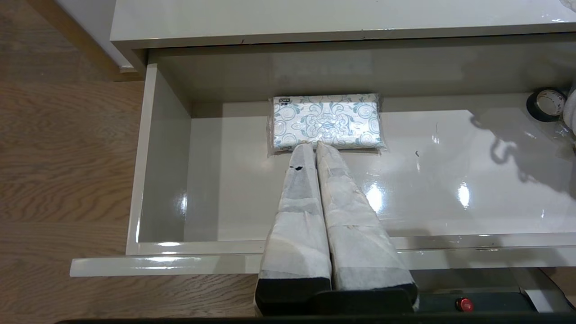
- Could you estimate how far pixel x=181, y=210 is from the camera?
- 51.2cm
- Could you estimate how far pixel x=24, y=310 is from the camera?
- 89.6cm
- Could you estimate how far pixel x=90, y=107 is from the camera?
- 105.0cm
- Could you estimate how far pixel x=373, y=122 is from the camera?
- 52.7cm
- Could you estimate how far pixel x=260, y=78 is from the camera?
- 49.1cm
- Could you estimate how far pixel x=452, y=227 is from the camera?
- 50.4cm
